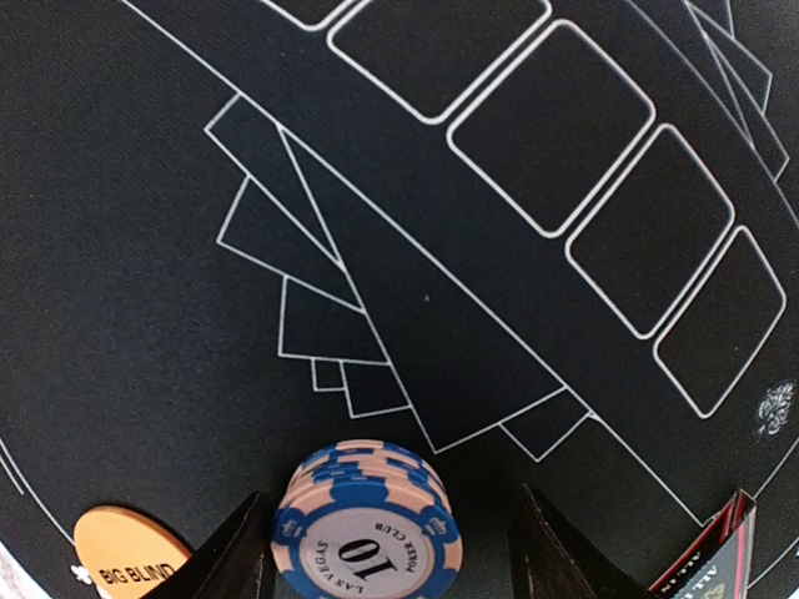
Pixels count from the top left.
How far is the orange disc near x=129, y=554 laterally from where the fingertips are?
Just about 8.0cm to the left.
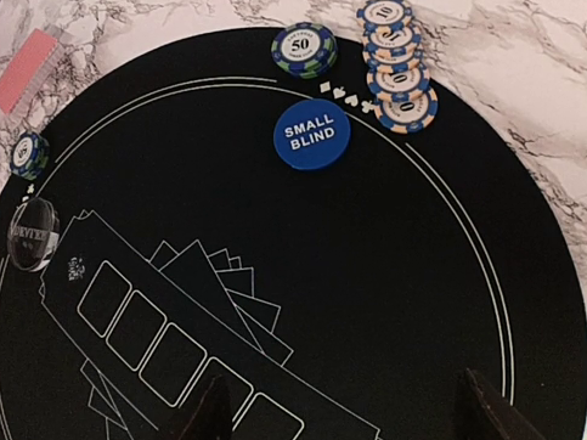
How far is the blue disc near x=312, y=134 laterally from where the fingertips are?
Just about 1.6cm to the left.
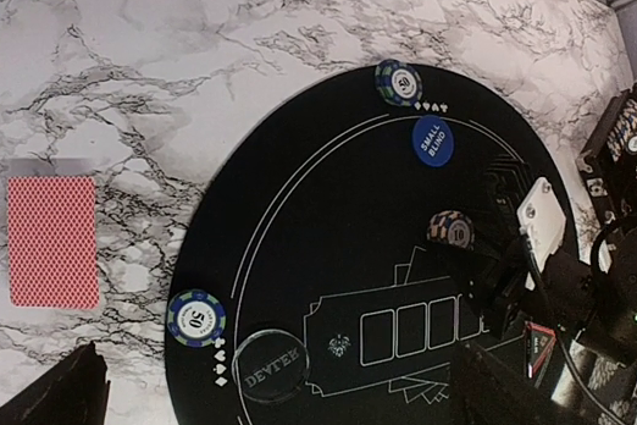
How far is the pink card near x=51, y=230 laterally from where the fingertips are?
Just about 15.0cm to the left.
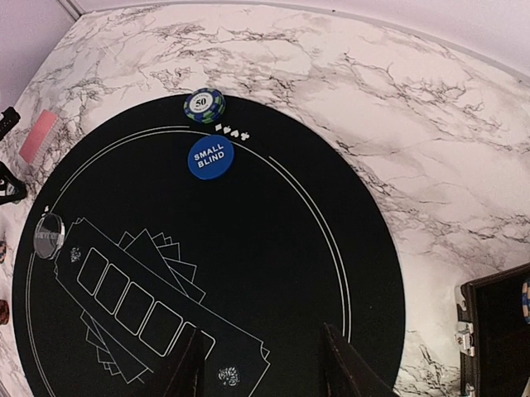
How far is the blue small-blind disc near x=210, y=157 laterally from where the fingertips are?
Just about 4.6cm to the left.
